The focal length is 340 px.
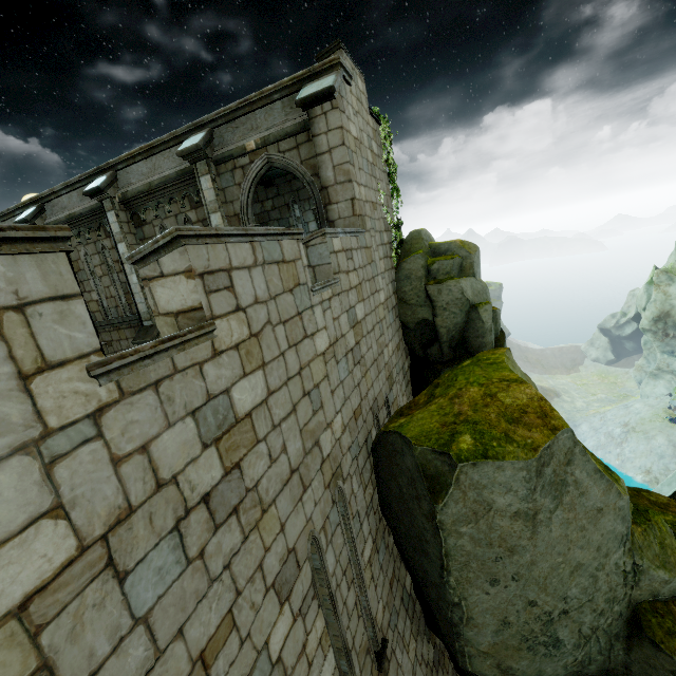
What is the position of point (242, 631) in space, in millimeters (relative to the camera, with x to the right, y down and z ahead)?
(-863, 2646, 3051)

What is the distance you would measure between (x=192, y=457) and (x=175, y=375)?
0.69 meters

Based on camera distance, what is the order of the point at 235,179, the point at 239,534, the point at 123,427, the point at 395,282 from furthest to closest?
the point at 395,282
the point at 235,179
the point at 239,534
the point at 123,427

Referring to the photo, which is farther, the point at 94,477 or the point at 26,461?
the point at 94,477

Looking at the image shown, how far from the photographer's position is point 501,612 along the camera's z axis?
491 cm

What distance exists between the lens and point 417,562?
570cm

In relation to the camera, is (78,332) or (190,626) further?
(190,626)

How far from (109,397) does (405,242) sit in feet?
31.3

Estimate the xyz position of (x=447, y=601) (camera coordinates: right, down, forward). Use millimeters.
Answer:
(1599, 3856, 4945)

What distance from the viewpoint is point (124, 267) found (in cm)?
1054

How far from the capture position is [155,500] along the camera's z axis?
2408 millimetres

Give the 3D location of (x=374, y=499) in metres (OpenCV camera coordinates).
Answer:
(0.71, 3.16, 6.62)

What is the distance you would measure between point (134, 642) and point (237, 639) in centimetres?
115

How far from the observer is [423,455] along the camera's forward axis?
4.92 m

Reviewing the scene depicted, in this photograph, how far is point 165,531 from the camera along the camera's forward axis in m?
2.45

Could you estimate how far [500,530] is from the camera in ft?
15.2

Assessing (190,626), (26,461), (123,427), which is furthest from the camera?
(190,626)

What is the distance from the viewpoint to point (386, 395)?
813cm

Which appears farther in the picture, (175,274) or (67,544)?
(175,274)

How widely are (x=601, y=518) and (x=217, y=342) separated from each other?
5.93m

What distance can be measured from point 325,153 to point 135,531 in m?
7.38

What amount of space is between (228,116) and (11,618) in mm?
9514

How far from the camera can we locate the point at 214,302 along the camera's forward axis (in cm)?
315
